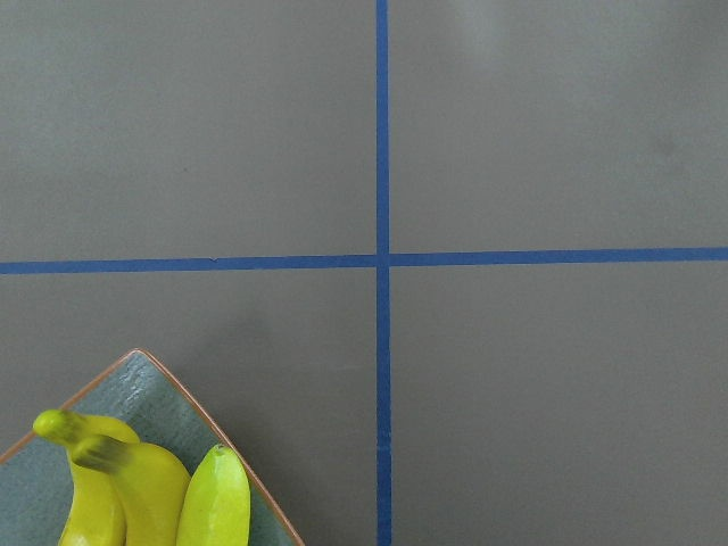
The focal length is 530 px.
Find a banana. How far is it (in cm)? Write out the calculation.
Pixel: (216, 509)
Edge pixels: (185, 495), (249, 495)
Apparent size = 249 - 185 = 64 px
Real size ~ 3.6 cm
Distance = focal length * real size / apparent size = 530 * 3.6 / 64 = 29.8 cm
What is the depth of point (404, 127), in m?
0.438
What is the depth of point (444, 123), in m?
0.436
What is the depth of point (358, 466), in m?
0.371
